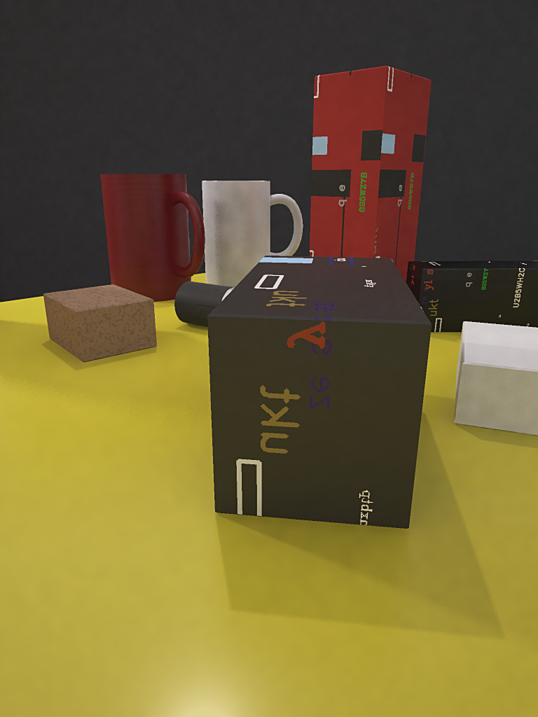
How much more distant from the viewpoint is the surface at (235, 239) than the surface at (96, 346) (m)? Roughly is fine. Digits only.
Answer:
0.20
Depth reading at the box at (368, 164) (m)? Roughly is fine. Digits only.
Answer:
0.39
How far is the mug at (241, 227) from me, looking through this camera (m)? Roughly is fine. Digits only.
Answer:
0.53
